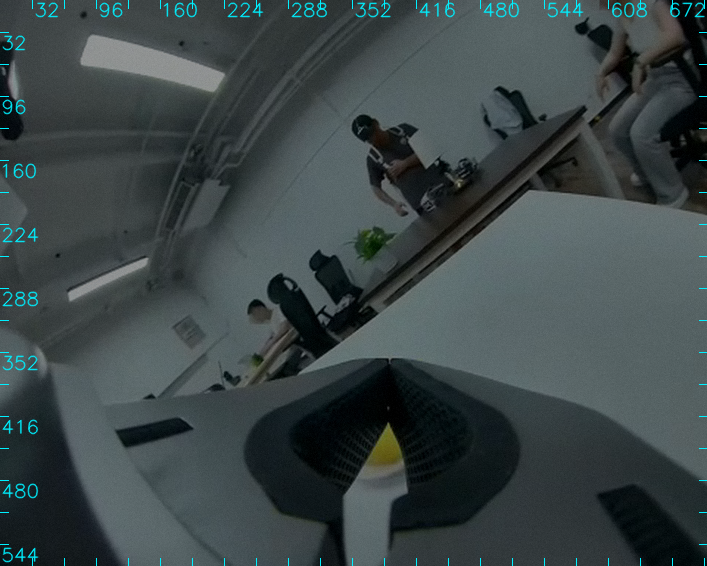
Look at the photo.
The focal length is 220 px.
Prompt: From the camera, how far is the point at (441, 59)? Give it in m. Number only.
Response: 1.69

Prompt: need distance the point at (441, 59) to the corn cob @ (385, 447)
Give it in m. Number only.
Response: 3.28

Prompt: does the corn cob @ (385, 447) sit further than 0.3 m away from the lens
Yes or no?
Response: No.

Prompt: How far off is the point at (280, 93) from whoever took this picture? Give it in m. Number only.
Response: 2.03

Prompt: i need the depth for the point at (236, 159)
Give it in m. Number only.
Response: 2.67

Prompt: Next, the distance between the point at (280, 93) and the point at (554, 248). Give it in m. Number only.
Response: 3.04

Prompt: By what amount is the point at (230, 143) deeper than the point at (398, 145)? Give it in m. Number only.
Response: 1.11

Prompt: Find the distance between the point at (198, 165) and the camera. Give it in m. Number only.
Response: 2.64

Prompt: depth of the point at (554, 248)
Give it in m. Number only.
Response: 0.24

